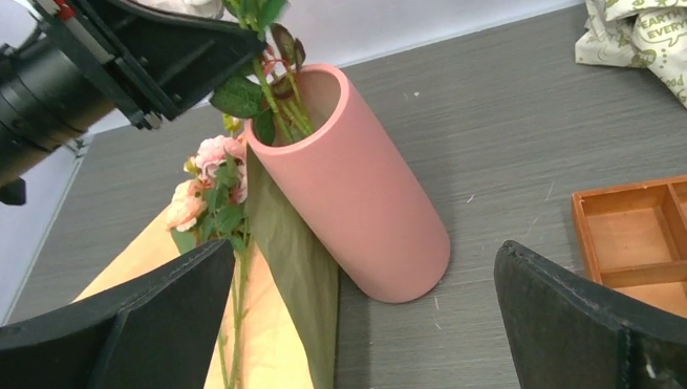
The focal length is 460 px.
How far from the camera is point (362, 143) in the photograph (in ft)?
1.100

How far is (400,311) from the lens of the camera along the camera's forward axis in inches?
20.09

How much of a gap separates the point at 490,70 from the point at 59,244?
2.588 feet

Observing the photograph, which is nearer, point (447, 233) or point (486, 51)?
point (447, 233)

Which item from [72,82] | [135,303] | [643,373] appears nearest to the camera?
[643,373]

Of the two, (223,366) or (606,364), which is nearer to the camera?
(606,364)

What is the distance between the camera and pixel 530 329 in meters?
0.115

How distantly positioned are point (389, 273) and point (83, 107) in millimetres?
293

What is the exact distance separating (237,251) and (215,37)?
0.405 m

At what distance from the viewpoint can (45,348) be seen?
0.067m

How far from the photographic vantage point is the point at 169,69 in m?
0.297

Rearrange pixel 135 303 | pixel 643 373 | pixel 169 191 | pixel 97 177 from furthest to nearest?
1. pixel 97 177
2. pixel 169 191
3. pixel 135 303
4. pixel 643 373

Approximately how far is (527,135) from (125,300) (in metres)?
0.558

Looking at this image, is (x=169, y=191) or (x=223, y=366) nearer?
(x=223, y=366)

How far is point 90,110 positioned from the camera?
286 millimetres

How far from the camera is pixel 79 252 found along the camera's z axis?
31.30 inches

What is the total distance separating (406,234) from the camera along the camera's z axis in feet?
1.372

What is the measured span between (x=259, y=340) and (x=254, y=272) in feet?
0.316

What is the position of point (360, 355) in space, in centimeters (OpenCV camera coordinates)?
(1.9, 17.9, 50.1)

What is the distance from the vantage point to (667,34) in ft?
1.527

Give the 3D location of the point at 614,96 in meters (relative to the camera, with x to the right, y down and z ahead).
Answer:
(0.340, -0.122, 0.547)

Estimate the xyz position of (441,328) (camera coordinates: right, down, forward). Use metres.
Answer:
(0.106, 0.144, 0.482)

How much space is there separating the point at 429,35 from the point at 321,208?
1.602 feet
